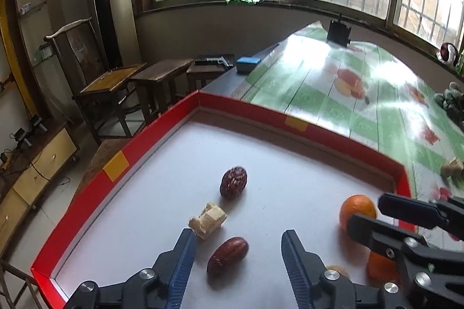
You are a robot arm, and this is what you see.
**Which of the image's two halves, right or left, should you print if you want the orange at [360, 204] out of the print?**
Left

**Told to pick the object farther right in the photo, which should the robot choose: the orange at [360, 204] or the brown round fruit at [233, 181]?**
The orange

